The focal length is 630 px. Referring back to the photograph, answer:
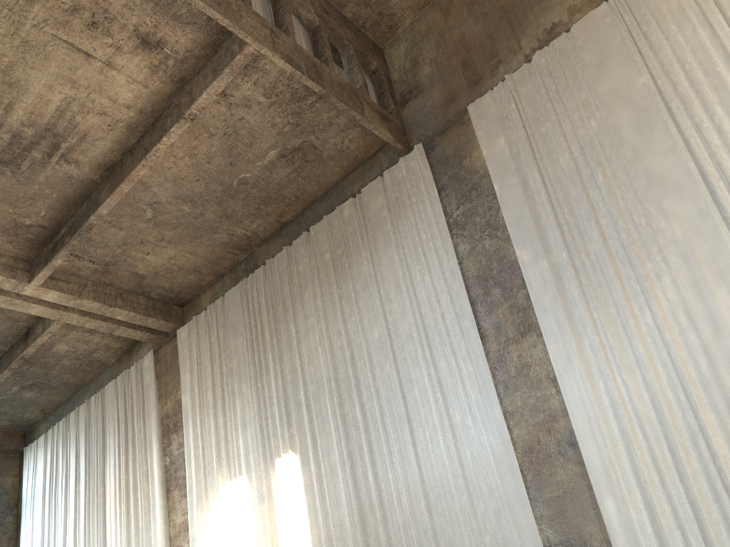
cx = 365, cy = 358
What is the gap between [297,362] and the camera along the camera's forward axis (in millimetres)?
12032

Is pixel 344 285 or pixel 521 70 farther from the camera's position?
pixel 344 285

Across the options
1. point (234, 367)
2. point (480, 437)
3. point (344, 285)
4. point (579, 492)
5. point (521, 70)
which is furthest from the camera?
point (234, 367)

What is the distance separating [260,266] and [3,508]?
12.6 m

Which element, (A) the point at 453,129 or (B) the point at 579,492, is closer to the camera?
(B) the point at 579,492

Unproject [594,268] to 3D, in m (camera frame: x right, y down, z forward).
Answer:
(3.07, -1.20, 8.40)

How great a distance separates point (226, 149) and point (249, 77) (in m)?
1.59

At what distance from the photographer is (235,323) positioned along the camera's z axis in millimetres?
13668

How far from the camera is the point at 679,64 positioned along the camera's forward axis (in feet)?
26.9

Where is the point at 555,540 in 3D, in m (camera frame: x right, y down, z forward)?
(2.48, 2.38, 8.14)

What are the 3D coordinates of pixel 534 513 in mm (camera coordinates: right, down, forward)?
(2272, 2082, 8406)

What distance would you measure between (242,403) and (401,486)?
4.51m

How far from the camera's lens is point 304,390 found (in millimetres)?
11695

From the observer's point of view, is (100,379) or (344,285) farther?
(100,379)

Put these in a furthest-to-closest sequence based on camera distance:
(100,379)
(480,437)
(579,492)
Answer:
(100,379)
(480,437)
(579,492)

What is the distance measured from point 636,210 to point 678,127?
1.15 m

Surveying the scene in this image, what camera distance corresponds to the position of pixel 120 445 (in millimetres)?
16033

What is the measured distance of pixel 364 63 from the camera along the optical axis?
470 inches

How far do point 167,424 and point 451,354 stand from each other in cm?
827

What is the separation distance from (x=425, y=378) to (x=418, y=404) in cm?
42

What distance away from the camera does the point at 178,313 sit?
50.8ft

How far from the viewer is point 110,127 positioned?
10356 millimetres

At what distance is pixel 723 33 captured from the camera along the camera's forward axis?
26.0 ft
